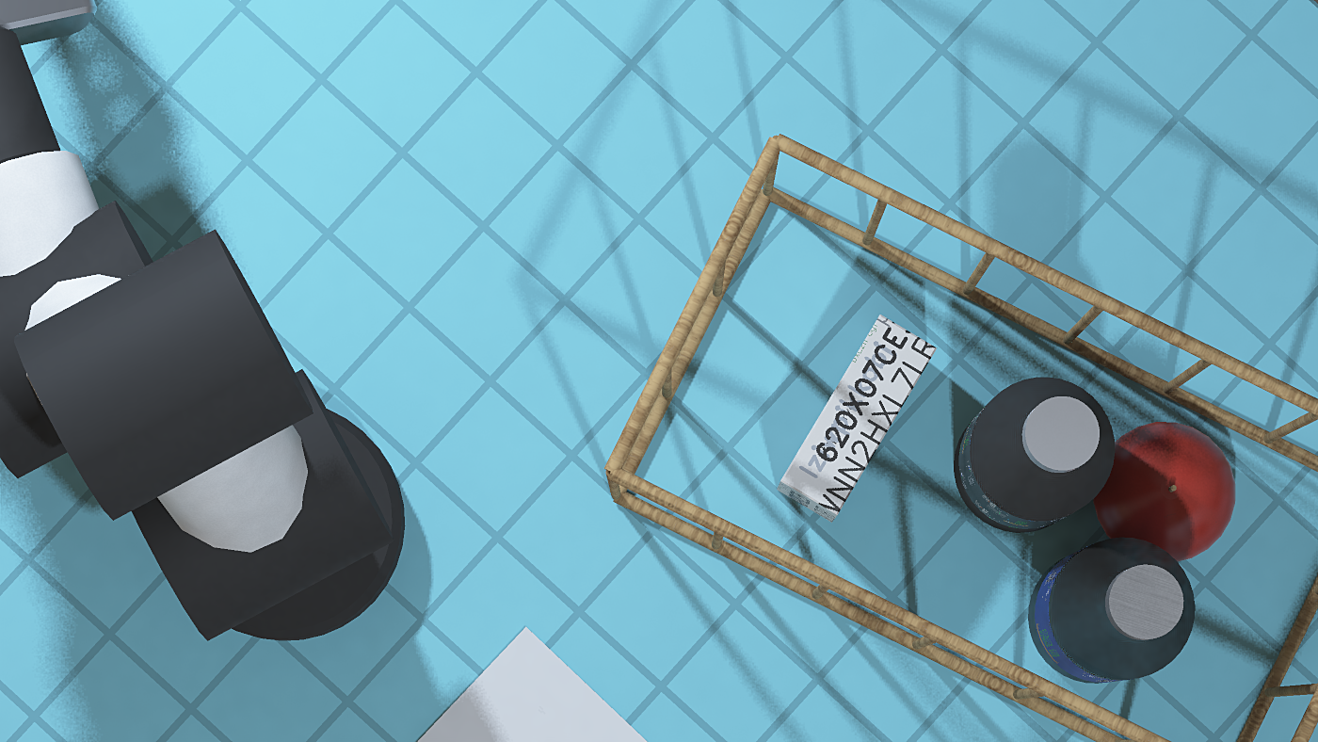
pixel <430, 2> range from camera	2.14 m
closer to camera (pixel <163, 358> vs pixel <915, 348>)	pixel <163, 358>
the bottle located at <1034, 455> depth value	1.89 m
